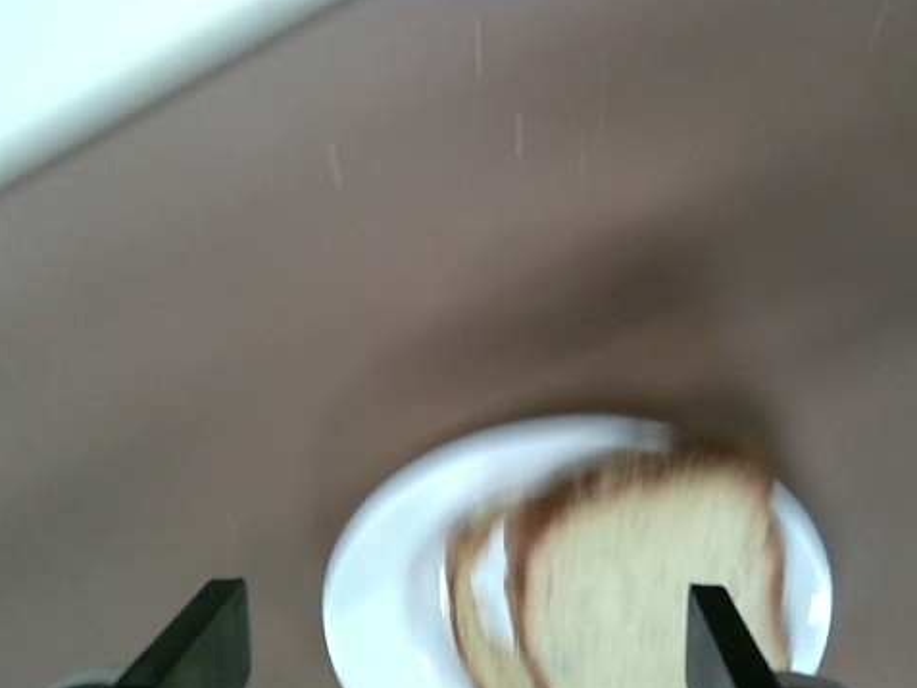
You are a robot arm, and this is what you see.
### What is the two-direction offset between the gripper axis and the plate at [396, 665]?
You'd move 5.0 centimetres left and 13.0 centimetres down.

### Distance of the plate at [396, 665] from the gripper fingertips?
23.6 centimetres, roughly.

